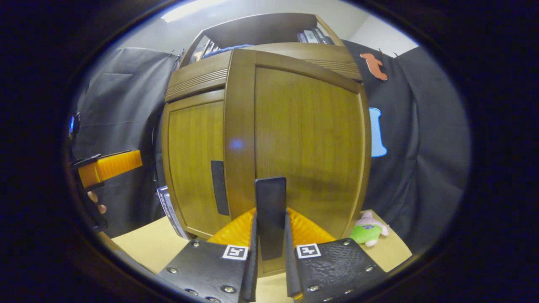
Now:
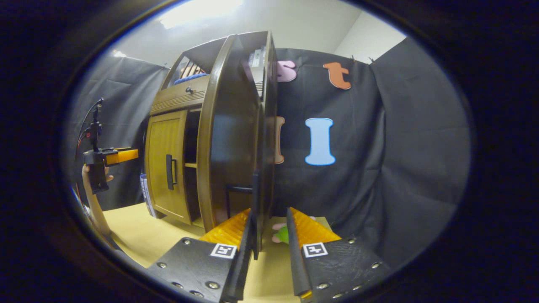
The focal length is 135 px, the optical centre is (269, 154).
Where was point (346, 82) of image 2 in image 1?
[383, 74]
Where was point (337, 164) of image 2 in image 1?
[388, 155]
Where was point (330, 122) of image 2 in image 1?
[378, 112]
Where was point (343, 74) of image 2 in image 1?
[379, 65]
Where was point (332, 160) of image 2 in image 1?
[385, 151]
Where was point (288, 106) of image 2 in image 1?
hidden
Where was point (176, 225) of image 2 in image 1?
hidden
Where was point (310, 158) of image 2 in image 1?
hidden
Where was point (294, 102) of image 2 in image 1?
hidden
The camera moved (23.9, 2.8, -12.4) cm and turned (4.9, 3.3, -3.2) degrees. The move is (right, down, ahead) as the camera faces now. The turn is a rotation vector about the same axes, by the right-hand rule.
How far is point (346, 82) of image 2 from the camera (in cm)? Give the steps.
In image 1: (383, 74)
Lens distortion: too large to triangulate
Estimated depth ~ 70.8 cm
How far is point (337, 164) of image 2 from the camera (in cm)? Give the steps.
In image 1: (388, 155)
Lens distortion: too large to triangulate
Estimated depth ~ 71.4 cm
